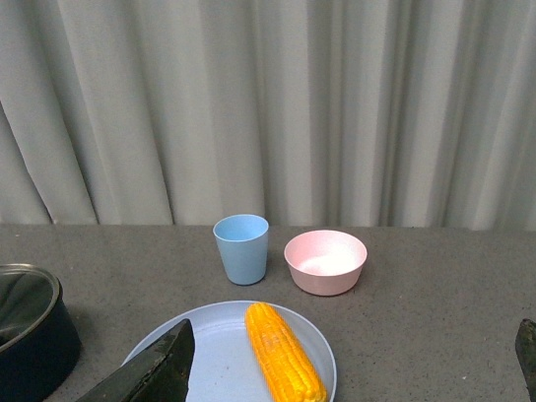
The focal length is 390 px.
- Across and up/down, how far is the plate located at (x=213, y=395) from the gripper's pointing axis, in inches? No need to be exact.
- Go 5 in left and 11 in down.
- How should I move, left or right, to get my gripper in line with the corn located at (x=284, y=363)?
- Looks like left.
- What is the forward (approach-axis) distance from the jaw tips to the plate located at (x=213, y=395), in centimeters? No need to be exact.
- Still 20 cm.
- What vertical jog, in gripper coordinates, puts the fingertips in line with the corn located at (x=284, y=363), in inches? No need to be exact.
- It's 9 in down.
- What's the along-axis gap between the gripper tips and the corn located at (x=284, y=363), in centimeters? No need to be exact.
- 20 cm forward.
